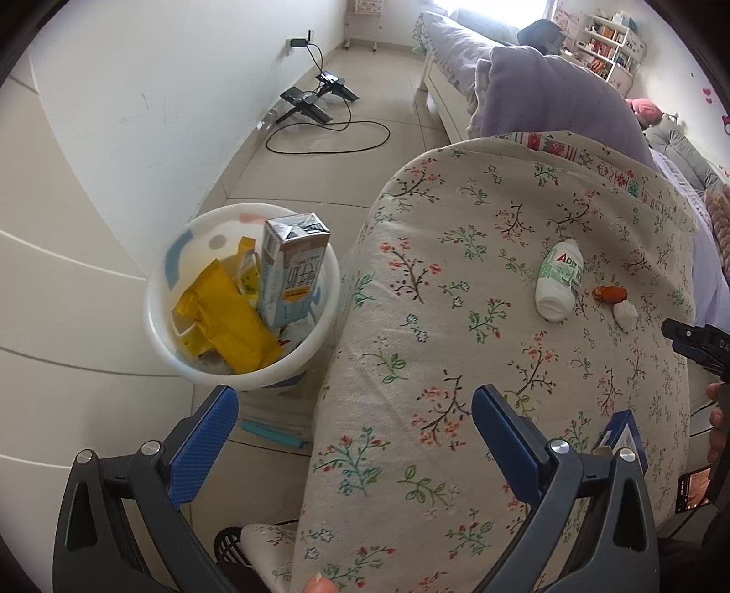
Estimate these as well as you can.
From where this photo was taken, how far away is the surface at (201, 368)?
24.8 cm or so.
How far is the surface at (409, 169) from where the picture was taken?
About 27.8 cm from the camera.
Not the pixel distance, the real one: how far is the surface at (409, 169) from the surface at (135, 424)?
About 47.2 cm apart.
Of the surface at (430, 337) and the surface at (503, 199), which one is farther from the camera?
I think the surface at (503, 199).
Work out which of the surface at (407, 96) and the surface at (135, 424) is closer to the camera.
the surface at (135, 424)
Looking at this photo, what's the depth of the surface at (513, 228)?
Around 27.2 cm.
